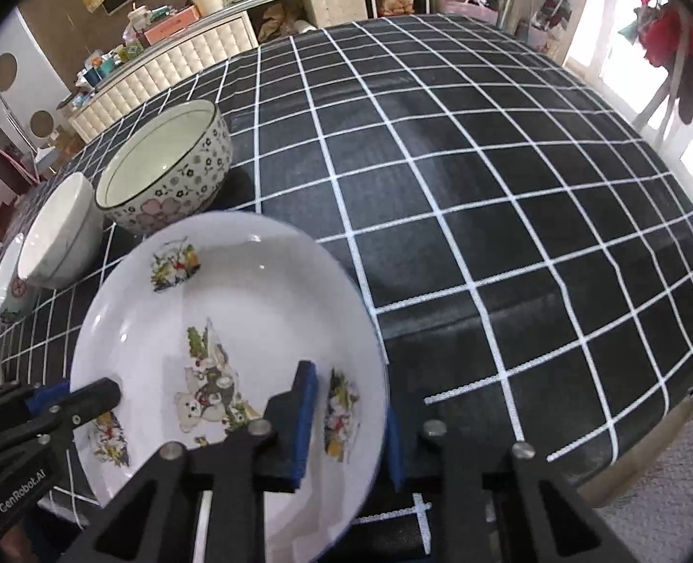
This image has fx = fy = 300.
From where the picture was taken, the spot at pixel (447,258) is about one hundred fifty-one millimetres away.
The spot at pixel (247,208) appears at a camera distance of one hundred eighty-nine millimetres.
The image puts the spot at pixel (237,202) at a depth of one hundred ninety-three millimetres.
